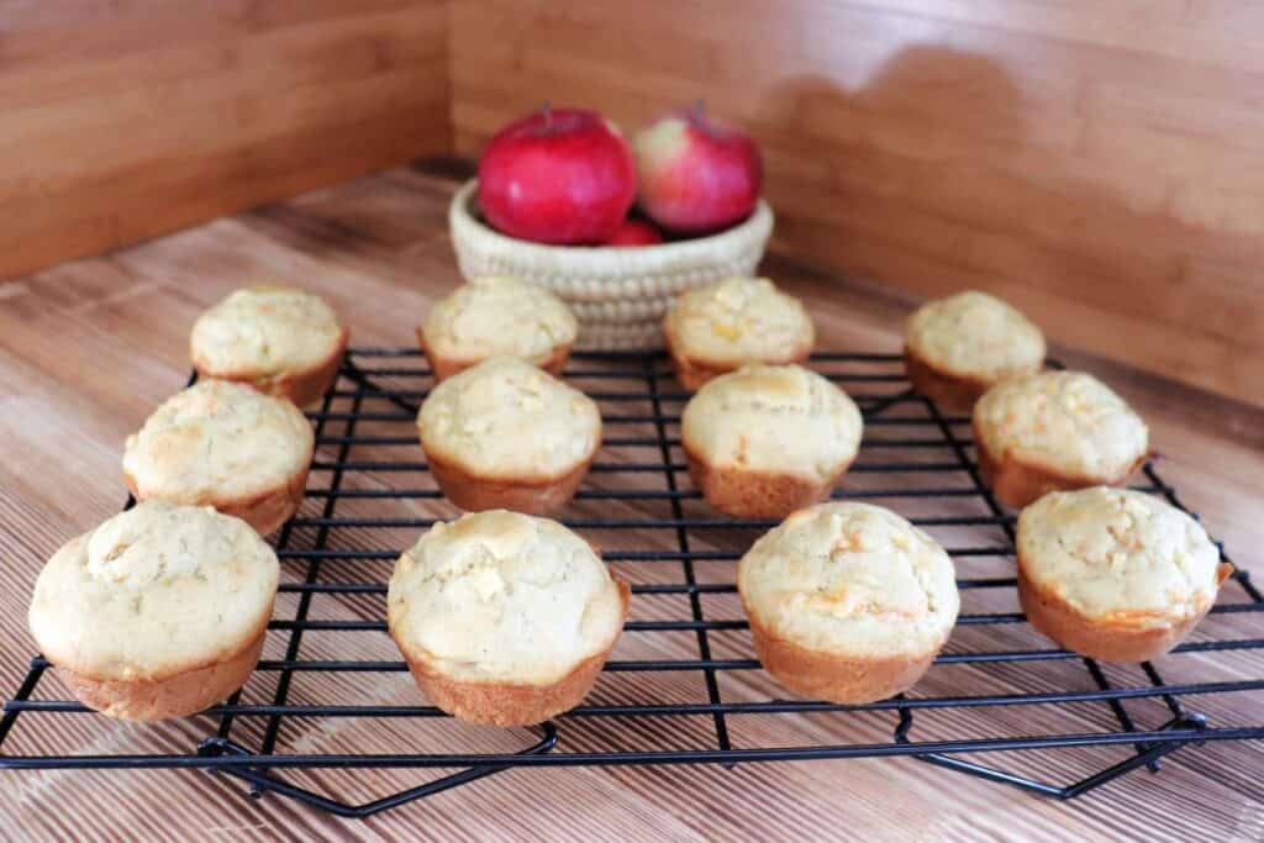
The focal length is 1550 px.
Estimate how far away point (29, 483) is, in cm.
61.6
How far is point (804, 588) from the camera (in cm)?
52.3
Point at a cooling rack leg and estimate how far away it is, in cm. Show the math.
Pixel: (364, 809)
Edges: (198, 753), (557, 743)
Apparent size = √((557 − 198)² + (753 − 743)²) = 359 px
Real size ≈ 11.4 cm
Distance from the camera = focal length × real size / apparent size = 1550 × 11.4 / 359 = 49.2 cm
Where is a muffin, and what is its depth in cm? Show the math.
Pixel: (156, 610)
Edges: (42, 649), (277, 567)
Apparent size = √((277 − 42)² + (649 − 567)²) = 249 px
Real size ≈ 8.1 cm
Distance from the camera = focal length × real size / apparent size = 1550 × 8.1 / 249 = 50.4 cm
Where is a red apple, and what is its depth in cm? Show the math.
Pixel: (558, 178)
Edges: (478, 183), (635, 172)
Apparent size = √((635 − 478)² + (183 − 172)²) = 157 px
Real size ≈ 7.0 cm
Distance from the camera = focal length × real size / apparent size = 1550 × 7.0 / 157 = 69.1 cm
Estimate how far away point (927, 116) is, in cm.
72.7
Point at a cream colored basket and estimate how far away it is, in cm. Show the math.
Pixel: (610, 270)
Edges: (458, 261), (751, 273)
Apparent size = √((751 − 458)² + (273 − 261)²) = 293 px
Real size ≈ 13.1 cm
Distance from the camera = focal length × real size / apparent size = 1550 × 13.1 / 293 = 69.3 cm
